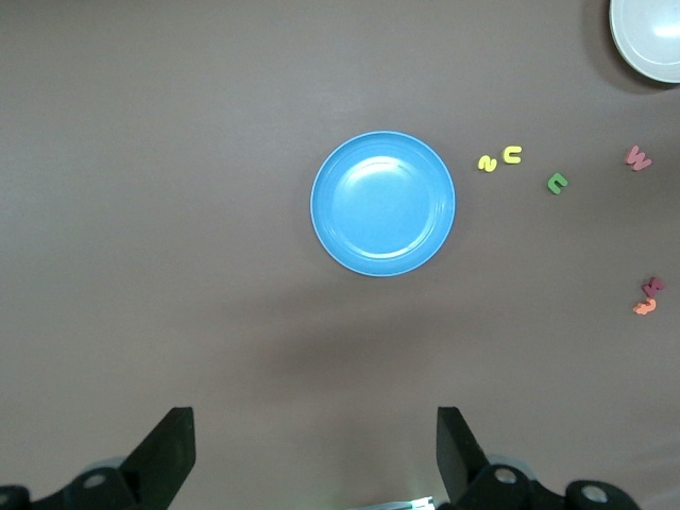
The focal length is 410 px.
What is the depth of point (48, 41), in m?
0.543
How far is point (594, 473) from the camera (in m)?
0.669
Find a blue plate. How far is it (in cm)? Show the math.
Location: (384, 193)
Opposite edges: (310, 204), (455, 204)
Span in the image = 455 - 310 = 145 px
Physical span ≈ 19.9 cm
Distance = focal length · physical span / span in the image = 410 · 19.9 / 145 = 56.3 cm
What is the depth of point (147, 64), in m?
0.549
